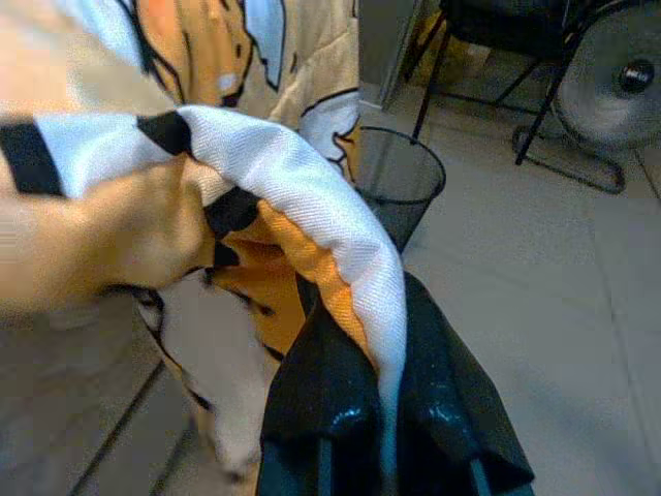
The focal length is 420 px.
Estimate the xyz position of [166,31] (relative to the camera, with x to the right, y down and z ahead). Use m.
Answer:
(-0.112, -0.145, 0.279)

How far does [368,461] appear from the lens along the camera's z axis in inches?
2.38

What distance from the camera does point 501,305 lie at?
91.1 cm

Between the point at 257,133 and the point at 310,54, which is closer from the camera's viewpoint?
the point at 257,133

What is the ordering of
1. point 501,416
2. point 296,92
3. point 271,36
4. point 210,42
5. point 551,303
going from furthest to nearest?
point 551,303 → point 296,92 → point 271,36 → point 210,42 → point 501,416

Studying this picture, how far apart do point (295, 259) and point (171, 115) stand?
42mm

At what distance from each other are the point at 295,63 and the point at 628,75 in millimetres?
1192

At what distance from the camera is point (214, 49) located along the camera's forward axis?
0.315m

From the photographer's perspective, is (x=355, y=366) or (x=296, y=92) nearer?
(x=355, y=366)

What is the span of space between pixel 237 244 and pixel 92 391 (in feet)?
0.904

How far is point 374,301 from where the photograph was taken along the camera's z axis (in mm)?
63

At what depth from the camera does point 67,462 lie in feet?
1.006

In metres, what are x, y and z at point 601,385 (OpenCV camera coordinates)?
(0.544, 0.279, 0.846)

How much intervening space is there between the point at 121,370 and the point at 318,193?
1.057 feet

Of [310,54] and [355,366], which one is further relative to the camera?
[310,54]

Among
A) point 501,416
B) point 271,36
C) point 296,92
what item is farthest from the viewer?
point 296,92

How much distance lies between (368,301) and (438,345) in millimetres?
13

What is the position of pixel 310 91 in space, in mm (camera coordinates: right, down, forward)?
(-27, -184, 489)

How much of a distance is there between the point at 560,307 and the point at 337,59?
0.741m

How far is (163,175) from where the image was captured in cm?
9.0

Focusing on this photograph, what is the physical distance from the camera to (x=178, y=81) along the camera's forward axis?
0.949 ft

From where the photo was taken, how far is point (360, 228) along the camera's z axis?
0.067 meters

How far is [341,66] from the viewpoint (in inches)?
22.61
